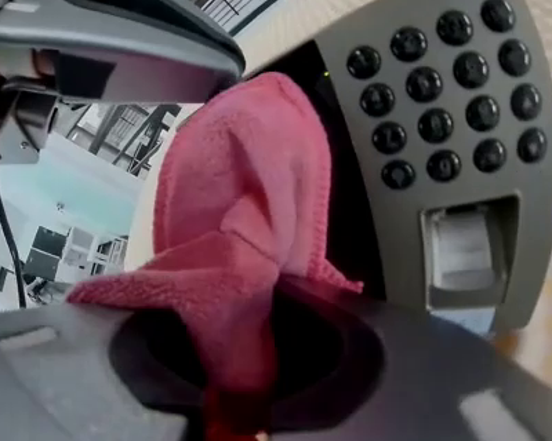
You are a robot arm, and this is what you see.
<question>Checking: how far is the surface at (x=62, y=146) from my camera right now in centimetres? Just the number.</question>
<answer>105.1</answer>
<question>Checking: how far is the surface at (x=62, y=161) from my camera right now in centimetres? Just the number.</question>
<answer>105.6</answer>
<question>Checking: how far is the surface at (x=315, y=201) from my camera right now in centimetres? Just the number.</question>
<answer>8.7</answer>
<question>Checking: how far is the surface at (x=68, y=163) from my camera right now in centimetres? Just the number.</question>
<answer>109.1</answer>
<question>Any idea how far the surface at (x=62, y=146) is from the surface at (x=68, y=163) in centimetres? Just the number.</question>
<answer>14.9</answer>
